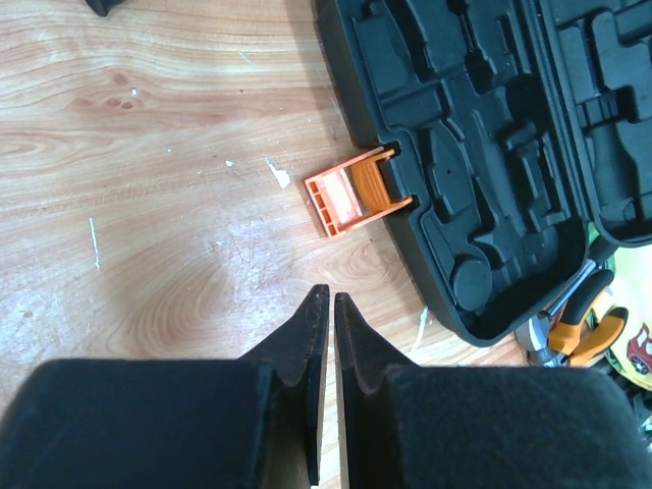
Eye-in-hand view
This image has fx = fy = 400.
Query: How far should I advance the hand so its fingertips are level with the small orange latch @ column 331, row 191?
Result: 3.6 inches
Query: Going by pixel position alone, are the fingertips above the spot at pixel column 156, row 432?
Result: yes
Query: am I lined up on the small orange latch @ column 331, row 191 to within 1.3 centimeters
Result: no
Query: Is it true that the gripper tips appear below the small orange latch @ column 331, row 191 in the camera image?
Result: yes
